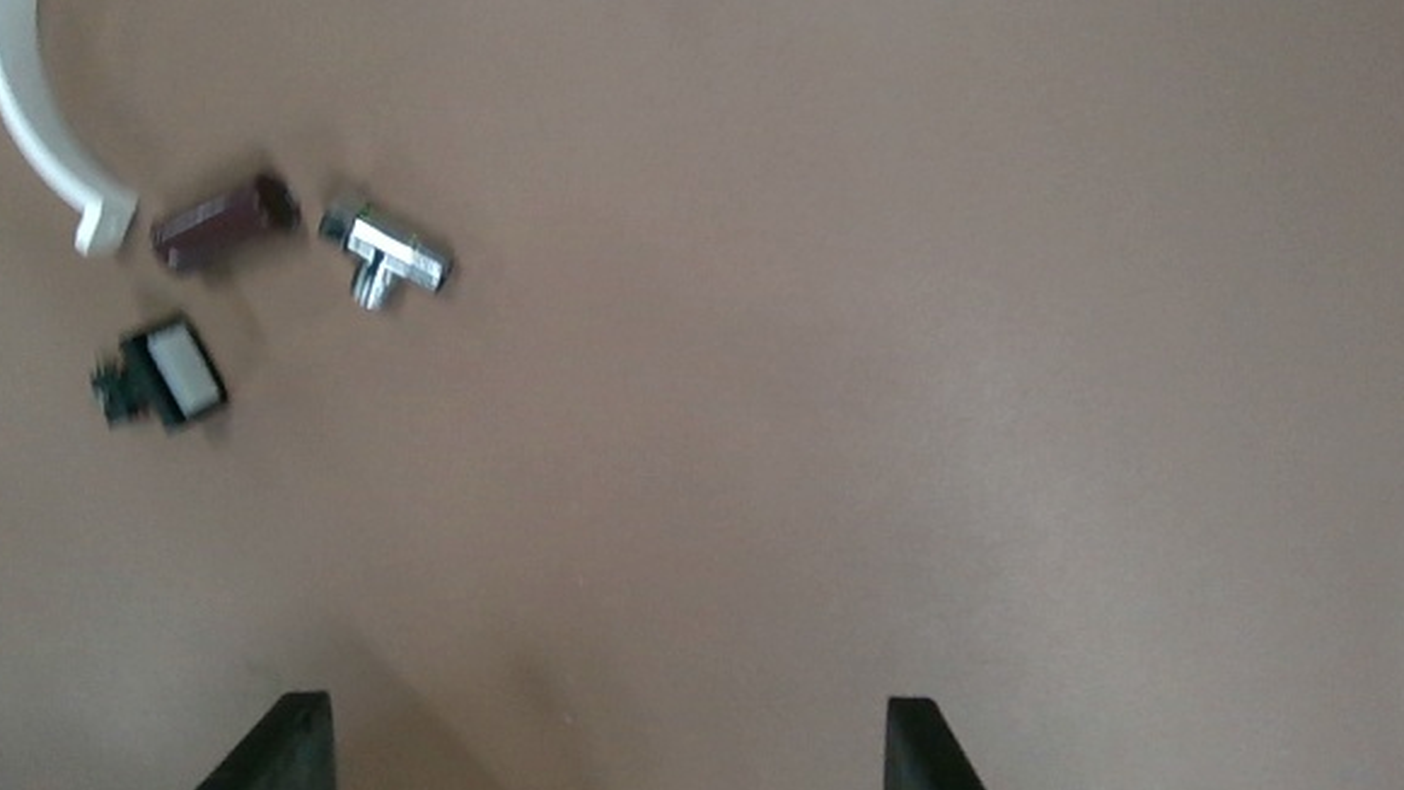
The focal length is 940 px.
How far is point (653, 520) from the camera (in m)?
0.456
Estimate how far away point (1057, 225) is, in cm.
38.6
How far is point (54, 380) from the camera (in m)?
0.482
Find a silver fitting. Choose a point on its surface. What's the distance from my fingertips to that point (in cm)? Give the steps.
Where the fingertips would meet: at (608, 748), depth ≈ 16.4 cm
Silver fitting: at (387, 250), depth ≈ 41.2 cm
Ahead = object depth - fingertip depth = 41.2 - 16.4 = 24.8 cm
Right of the fingertips ≈ -11.3 cm
Down from the fingertips ≈ -12.6 cm
Straight-line distance = sqrt(ahead^2 + right^2 + down^2) = sqrt(24.8^2 + (-11.3)^2 + (-12.6)^2) = 30.0 cm
